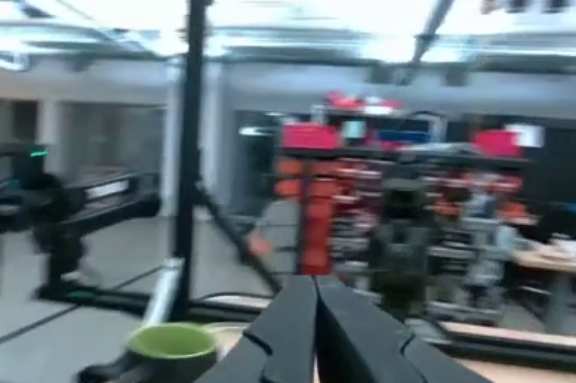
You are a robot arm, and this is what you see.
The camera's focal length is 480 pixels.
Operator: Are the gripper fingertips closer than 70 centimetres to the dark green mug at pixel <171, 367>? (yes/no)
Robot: Yes.
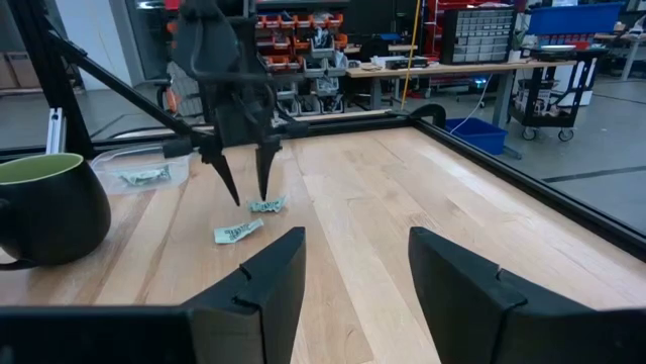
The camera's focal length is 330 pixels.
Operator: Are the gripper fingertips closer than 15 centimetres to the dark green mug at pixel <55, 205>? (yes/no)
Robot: No.
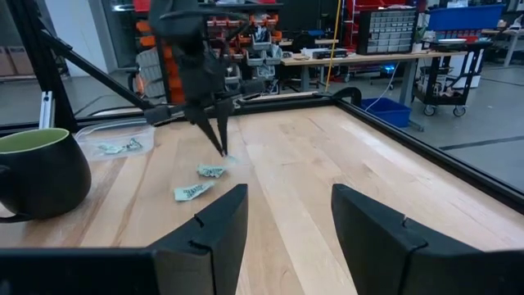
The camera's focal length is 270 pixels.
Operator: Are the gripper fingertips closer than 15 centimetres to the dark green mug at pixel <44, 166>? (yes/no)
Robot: No.
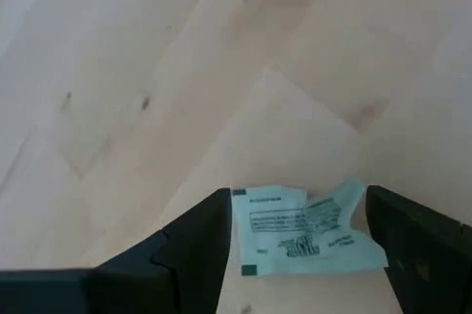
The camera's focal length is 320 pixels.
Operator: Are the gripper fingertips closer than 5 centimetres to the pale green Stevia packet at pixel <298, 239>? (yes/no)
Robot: Yes.
